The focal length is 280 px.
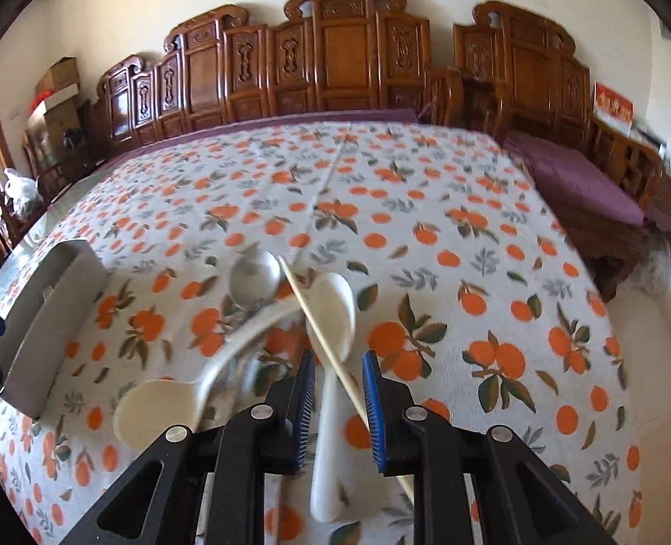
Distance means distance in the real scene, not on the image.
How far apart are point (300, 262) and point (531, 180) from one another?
63.0 cm

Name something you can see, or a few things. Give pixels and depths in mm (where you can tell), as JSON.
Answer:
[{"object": "chopstick", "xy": [331, 353], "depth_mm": 160}, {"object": "pale floor", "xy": [650, 338]}, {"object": "tray", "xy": [44, 311]}]

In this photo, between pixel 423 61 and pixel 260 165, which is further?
pixel 423 61

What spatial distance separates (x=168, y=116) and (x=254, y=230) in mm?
1470

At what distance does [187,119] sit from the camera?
1165 mm

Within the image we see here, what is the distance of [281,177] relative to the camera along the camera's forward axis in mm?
362

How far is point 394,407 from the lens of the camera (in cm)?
8.2

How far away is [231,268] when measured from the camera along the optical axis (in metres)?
0.219

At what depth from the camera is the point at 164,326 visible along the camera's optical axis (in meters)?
0.199

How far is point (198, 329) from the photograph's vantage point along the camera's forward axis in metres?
0.196

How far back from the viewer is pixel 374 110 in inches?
39.67

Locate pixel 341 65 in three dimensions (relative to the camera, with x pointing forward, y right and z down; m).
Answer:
(0.948, 0.021, -0.873)

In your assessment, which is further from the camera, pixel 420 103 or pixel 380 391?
pixel 420 103

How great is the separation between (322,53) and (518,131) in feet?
2.861

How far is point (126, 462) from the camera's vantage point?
11.6 centimetres

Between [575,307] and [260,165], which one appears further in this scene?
[260,165]

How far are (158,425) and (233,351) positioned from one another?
0.071m

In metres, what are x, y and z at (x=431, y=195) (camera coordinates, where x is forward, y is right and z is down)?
(0.304, 0.110, -0.090)
